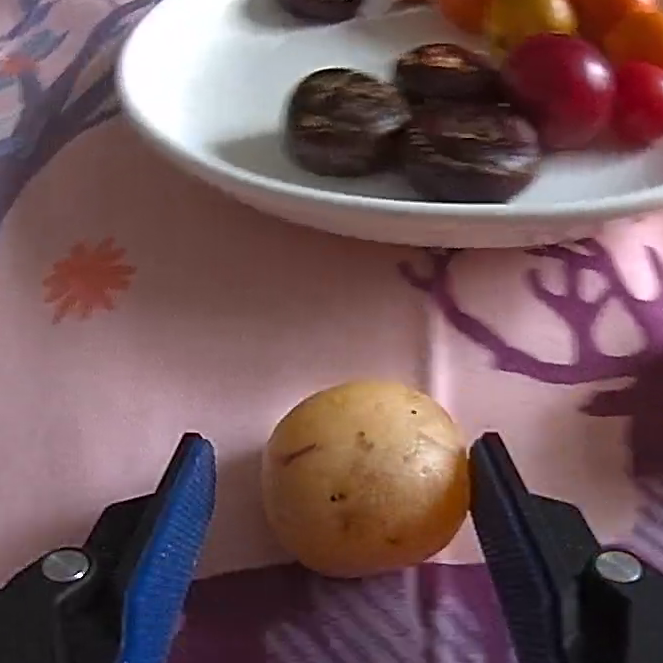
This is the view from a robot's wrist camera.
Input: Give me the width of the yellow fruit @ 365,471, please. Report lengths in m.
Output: 0.038 m
